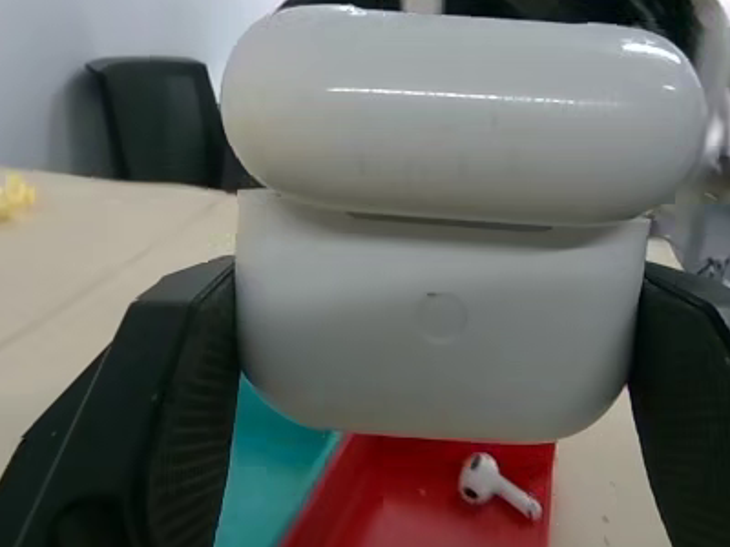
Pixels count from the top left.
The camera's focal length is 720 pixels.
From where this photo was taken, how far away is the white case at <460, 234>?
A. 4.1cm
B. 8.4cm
B
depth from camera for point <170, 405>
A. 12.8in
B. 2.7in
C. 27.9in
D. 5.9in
B
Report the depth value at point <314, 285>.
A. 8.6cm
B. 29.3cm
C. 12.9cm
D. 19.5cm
A
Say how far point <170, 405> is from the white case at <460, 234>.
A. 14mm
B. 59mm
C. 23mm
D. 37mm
D
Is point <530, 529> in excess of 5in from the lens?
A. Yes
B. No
A
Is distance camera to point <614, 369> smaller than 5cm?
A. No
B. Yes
A
